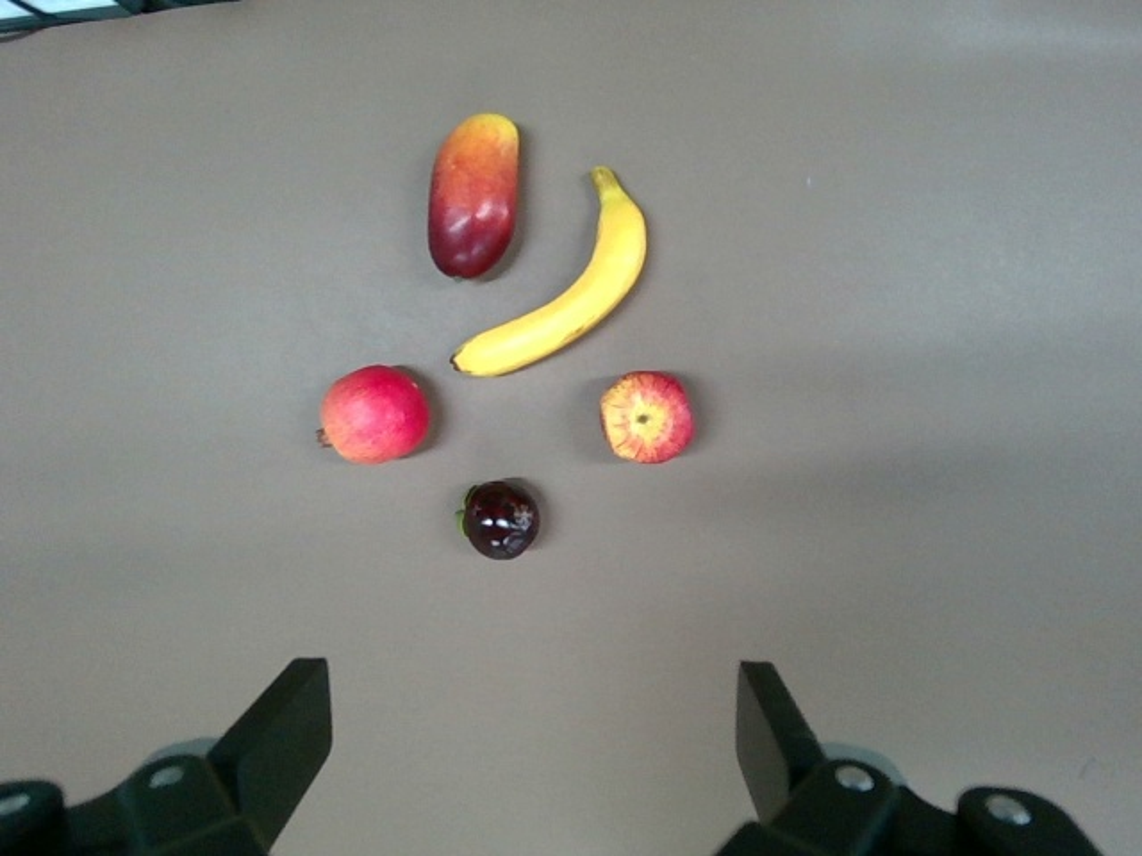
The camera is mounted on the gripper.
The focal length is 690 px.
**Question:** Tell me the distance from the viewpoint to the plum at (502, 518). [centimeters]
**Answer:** About 52.5 cm

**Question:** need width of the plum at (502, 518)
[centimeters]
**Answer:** About 6.0 cm

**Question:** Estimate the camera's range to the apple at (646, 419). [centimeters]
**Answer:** About 49.4 cm

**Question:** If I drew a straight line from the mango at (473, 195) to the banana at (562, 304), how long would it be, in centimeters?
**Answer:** About 10.0 cm

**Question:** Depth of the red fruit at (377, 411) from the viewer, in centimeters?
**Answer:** About 50.9 cm

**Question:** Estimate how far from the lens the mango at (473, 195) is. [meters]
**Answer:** About 0.493 m

